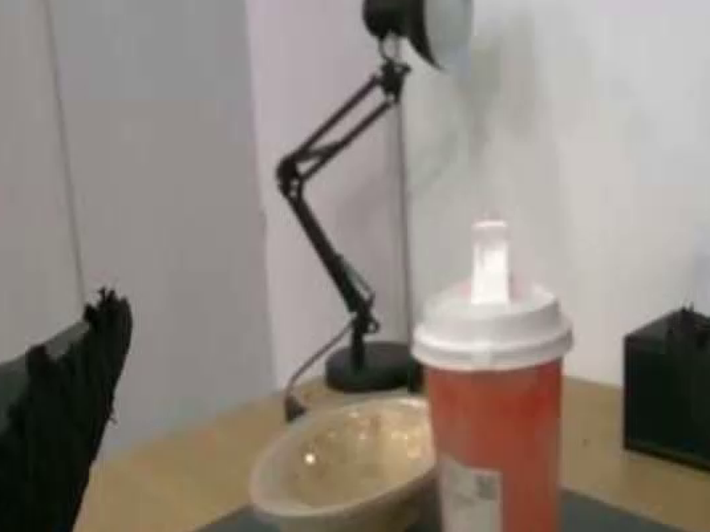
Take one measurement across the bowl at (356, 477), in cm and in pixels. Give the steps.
Physical size ~ 13.3 cm
Edges: (301, 418), (405, 531)
Size in pixels = sqrt((405 - 301)**2 + (531 - 418)**2) = 154 px
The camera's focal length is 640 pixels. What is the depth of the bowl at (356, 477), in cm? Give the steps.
Depth = focal length * physical size / size in pixels = 640 * 13.3 / 154 = 55.3 cm
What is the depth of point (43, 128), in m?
1.114
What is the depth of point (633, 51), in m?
0.794
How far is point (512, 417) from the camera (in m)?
0.334
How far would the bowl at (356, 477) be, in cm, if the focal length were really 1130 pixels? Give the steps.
Depth = focal length * physical size / size in pixels = 1130 * 13.3 / 154 = 97.6 cm
